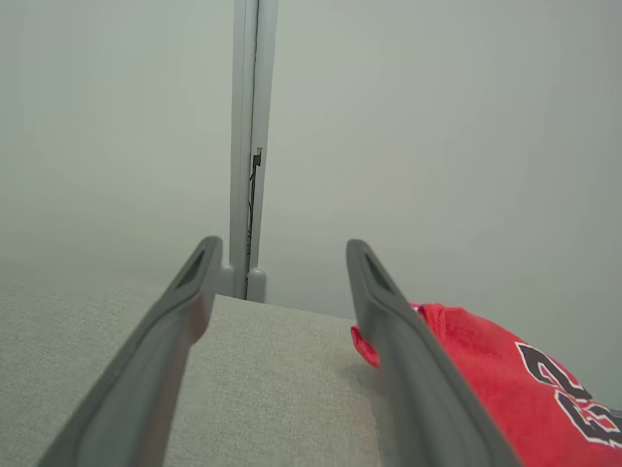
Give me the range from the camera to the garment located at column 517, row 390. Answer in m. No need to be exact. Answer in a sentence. It's roughly 0.25 m from the lens.
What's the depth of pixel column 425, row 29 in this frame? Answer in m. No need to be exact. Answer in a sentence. It's about 0.48 m away.
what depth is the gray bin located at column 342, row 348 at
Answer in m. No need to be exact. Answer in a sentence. I don't see any gray bin in this image.
